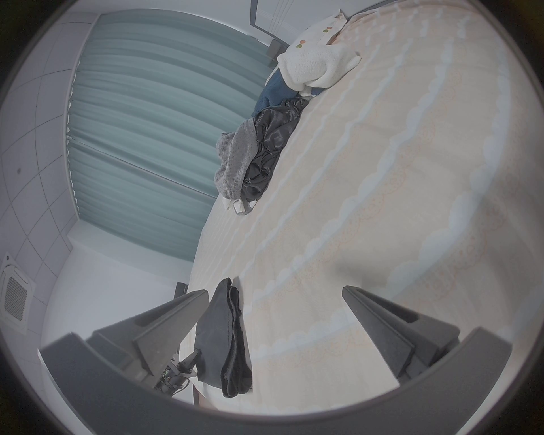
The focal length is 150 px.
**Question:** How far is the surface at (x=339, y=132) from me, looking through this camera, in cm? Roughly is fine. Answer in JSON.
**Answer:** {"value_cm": 17}

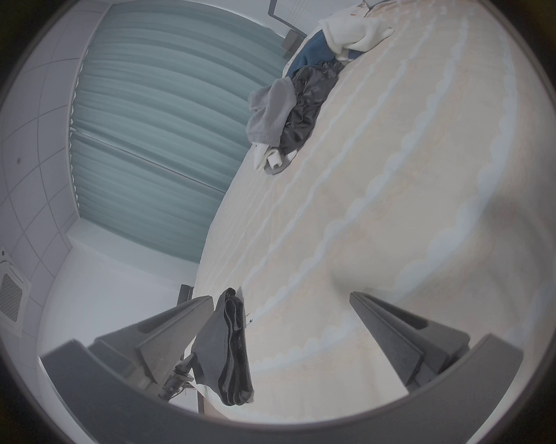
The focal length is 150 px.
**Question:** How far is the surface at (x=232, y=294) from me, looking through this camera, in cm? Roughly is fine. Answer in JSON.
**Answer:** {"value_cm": 29}

